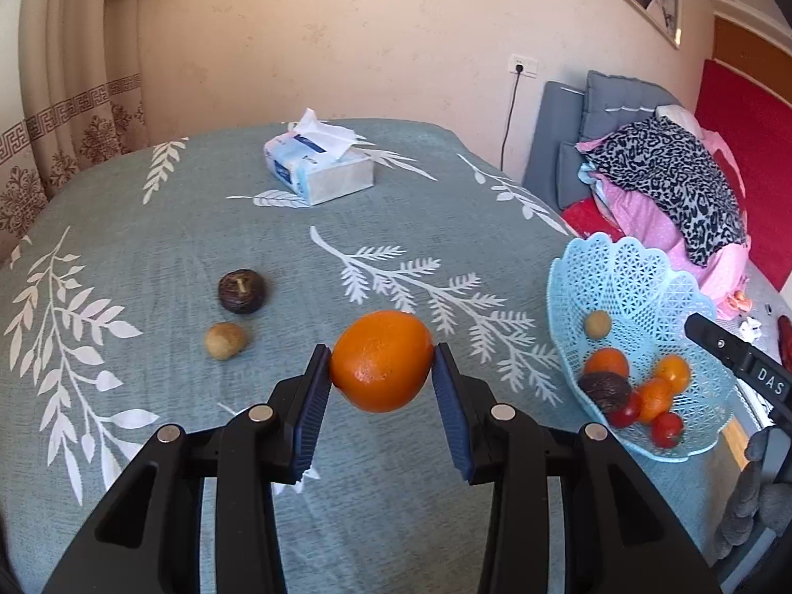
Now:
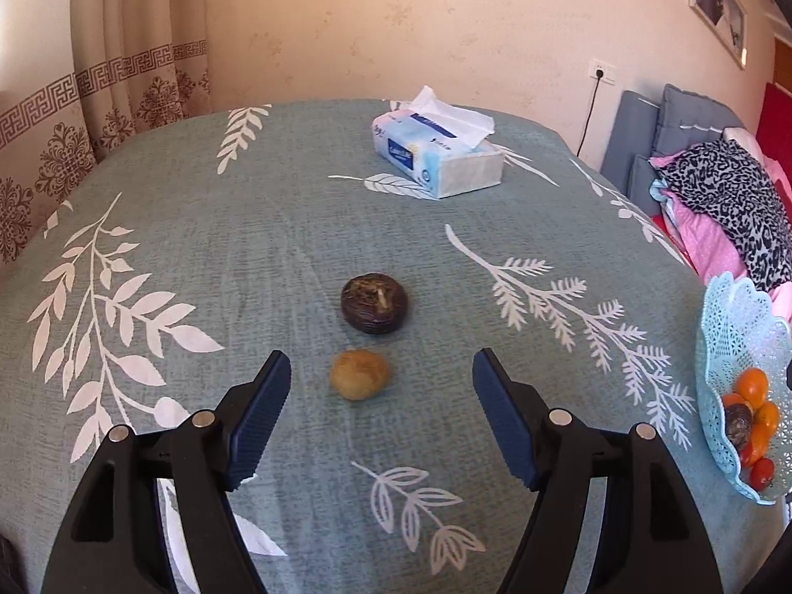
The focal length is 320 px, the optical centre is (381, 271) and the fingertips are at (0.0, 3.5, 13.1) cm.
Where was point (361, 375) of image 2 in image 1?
[219, 338]
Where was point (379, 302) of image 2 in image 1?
[239, 288]
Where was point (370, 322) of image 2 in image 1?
[234, 304]
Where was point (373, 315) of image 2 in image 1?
[236, 298]
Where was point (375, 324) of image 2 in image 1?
[238, 305]
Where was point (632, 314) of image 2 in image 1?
[491, 284]
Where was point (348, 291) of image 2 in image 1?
[221, 283]
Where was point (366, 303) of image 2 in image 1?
[231, 290]
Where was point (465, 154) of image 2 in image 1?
[330, 165]
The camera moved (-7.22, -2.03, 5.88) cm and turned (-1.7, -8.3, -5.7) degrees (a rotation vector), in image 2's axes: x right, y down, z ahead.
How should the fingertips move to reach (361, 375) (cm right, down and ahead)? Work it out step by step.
Match in image 1: (219, 338)
Lens distortion: too large to triangulate
Depth: about 14.5 cm
Right of the camera: about -0.9 cm
Down from the camera: about 4.9 cm
From the fingertips = (right, down, depth) - fingertips = (-0.9, 4.9, 14.5) - (0.0, 3.5, 13.1) = (-0.9, 1.4, 1.4) cm
Is that point where the fingertips would close? maybe
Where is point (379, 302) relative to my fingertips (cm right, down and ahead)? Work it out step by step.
Match in image 1: (239, 288)
Lens distortion: too large to triangulate
Depth: about 17.8 cm
Right of the camera = (x - centre x) * depth / focal length = (379 - 381) * 17.8 / 320 = -0.1 cm
Down from the camera = (y - centre y) * depth / focal length = (302 - 271) * 17.8 / 320 = 1.7 cm
From the fingertips = (right, down, depth) - fingertips = (-0.1, 1.7, 17.8) - (0.0, 3.5, 13.1) = (-0.1, -1.8, 4.7) cm
Is that point where the fingertips would close? no
